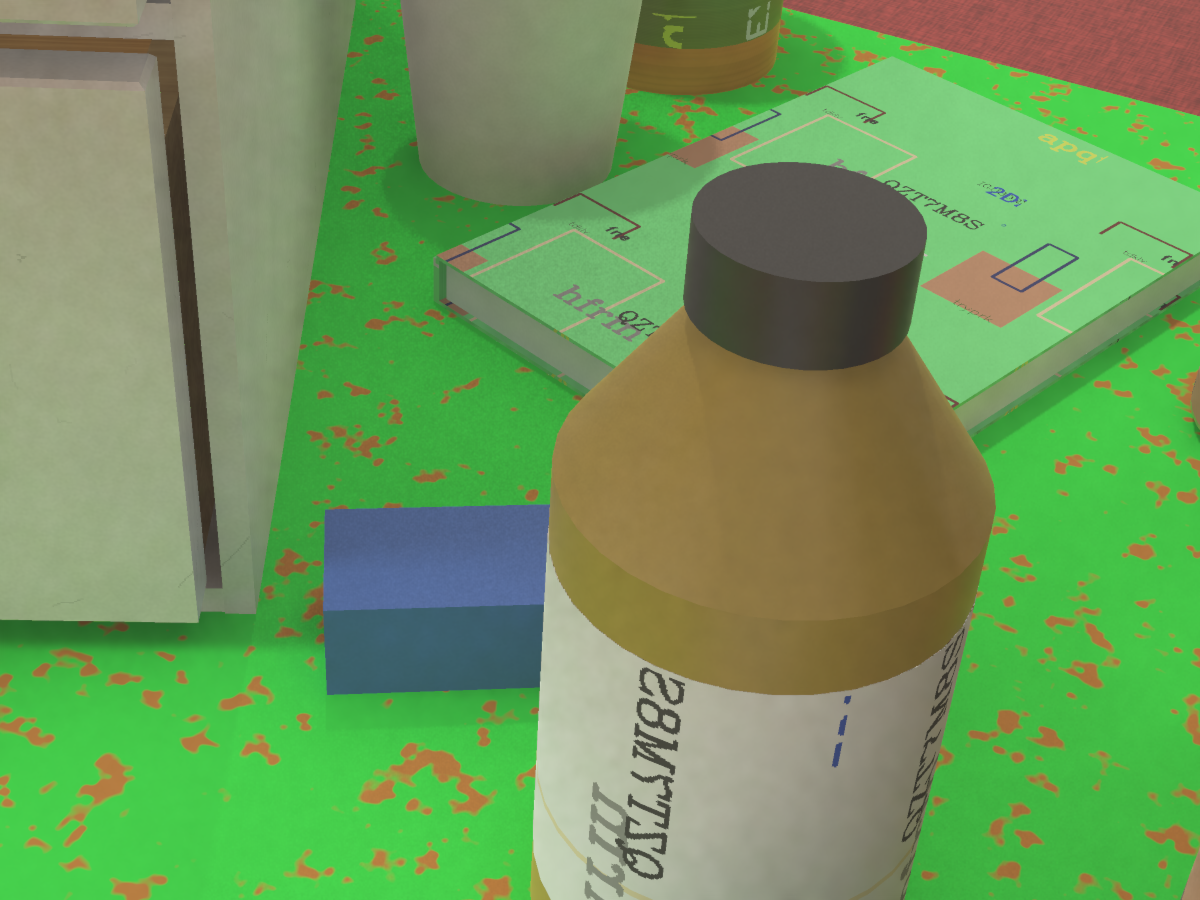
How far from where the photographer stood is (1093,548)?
1.305 feet

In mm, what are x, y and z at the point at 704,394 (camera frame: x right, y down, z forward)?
(13, -7, 239)

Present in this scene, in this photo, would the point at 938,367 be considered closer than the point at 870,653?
No

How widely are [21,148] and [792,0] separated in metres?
2.464

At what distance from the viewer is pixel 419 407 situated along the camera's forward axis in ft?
1.393

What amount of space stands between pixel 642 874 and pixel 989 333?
207 mm

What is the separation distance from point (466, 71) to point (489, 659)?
0.185 metres

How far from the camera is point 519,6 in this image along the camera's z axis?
0.459 meters

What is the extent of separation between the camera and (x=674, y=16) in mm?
542

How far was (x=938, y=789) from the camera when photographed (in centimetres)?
34.0

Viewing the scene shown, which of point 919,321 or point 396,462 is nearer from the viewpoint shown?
point 396,462

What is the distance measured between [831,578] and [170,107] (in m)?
0.156

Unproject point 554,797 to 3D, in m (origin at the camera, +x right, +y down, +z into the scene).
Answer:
(-0.007, 0.053, 0.283)

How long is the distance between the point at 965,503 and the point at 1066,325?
20.6 cm

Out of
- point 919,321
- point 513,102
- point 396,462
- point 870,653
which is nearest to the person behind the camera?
point 870,653

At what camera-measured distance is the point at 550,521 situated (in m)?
0.264

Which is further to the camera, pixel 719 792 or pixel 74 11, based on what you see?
pixel 74 11

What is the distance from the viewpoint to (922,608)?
24.3cm

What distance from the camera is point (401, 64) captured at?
0.564 metres

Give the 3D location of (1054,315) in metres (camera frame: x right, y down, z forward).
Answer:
(0.109, -0.032, 0.445)

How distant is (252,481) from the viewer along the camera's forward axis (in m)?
0.356

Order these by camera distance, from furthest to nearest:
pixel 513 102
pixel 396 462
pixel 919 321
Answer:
pixel 513 102
pixel 919 321
pixel 396 462

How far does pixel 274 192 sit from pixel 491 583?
0.320 ft
